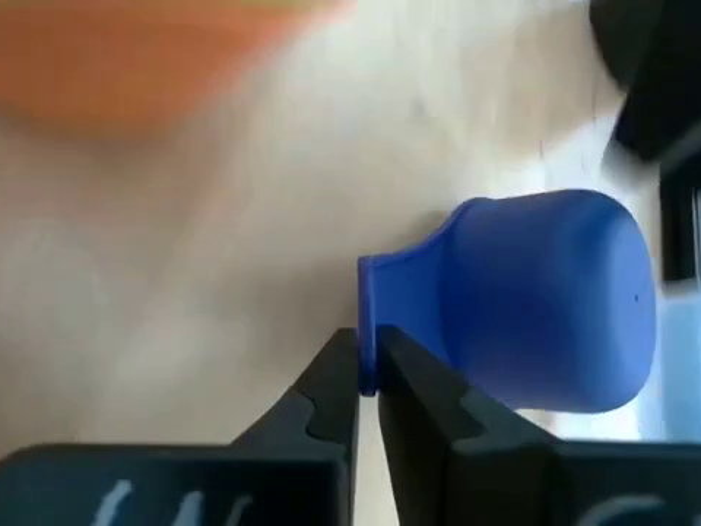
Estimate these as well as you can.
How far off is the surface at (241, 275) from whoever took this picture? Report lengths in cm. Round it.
Approx. 10 centimeters.
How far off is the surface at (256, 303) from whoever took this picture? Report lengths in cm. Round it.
Approx. 10 centimeters.
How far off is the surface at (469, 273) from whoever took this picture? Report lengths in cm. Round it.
Approx. 14 centimeters.
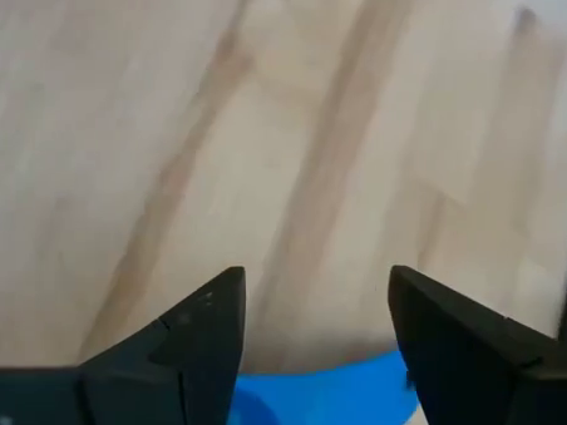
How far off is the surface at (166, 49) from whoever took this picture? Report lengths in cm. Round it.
Approx. 14 centimeters.
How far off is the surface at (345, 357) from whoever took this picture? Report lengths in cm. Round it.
Approx. 16 centimeters.
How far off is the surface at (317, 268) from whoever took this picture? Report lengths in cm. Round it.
Approx. 16 centimeters.
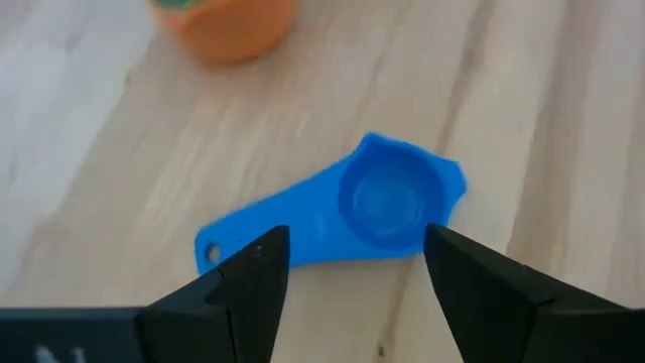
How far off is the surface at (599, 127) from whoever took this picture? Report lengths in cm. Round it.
Approx. 18 centimeters.
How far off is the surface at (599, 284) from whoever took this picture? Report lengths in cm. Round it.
Approx. 16 centimeters.
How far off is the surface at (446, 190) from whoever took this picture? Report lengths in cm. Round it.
Approx. 15 centimeters.
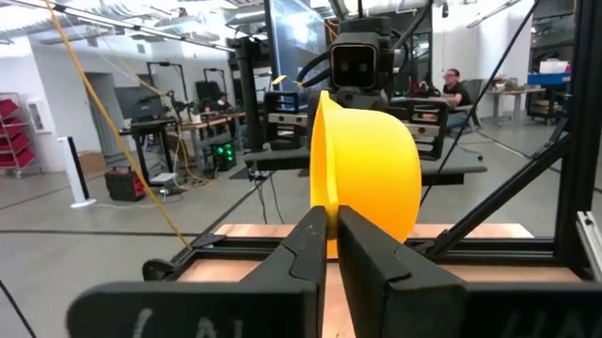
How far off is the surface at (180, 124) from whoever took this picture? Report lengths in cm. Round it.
Approx. 463 centimeters.
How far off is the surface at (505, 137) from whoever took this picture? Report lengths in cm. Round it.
Approx. 508 centimeters.
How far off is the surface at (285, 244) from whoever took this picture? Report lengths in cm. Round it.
Approx. 7 centimeters.
